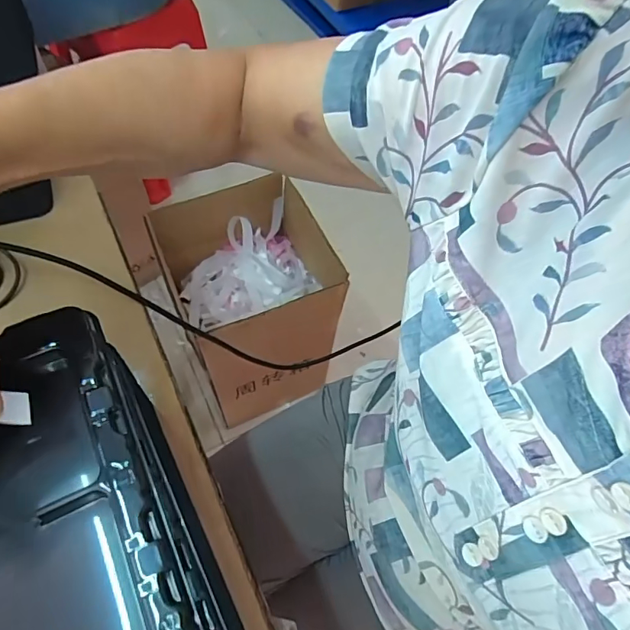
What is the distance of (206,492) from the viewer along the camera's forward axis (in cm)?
33.0

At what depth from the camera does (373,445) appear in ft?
1.449

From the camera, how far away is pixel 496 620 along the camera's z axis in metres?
0.261

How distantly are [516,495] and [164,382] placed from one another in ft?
0.872

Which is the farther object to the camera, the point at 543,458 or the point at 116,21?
the point at 116,21

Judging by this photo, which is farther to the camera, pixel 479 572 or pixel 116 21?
pixel 116 21

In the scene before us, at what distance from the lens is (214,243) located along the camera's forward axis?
0.929m

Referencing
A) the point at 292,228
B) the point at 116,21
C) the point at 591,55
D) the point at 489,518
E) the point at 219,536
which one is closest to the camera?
the point at 591,55

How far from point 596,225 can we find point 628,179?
0.071ft

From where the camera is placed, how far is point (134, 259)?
1186mm

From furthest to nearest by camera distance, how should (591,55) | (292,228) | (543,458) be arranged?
(292,228) → (543,458) → (591,55)

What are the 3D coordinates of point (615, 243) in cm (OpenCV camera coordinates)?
(12.9, -3.1, 19.9)

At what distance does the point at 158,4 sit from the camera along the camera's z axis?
3.675 feet

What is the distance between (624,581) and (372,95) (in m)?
0.271

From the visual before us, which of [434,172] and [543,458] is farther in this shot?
[434,172]

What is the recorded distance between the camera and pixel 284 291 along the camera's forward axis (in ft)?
2.829

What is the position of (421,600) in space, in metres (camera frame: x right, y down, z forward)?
(0.087, 0.234, 0.376)

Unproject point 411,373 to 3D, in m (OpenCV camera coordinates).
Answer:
(0.064, 0.038, 0.304)

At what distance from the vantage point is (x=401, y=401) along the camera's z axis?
0.311 metres

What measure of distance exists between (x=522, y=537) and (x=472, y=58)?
0.816ft

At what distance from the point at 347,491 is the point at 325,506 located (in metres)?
0.033

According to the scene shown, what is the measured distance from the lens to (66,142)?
23.7 cm

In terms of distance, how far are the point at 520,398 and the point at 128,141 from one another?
0.264 metres
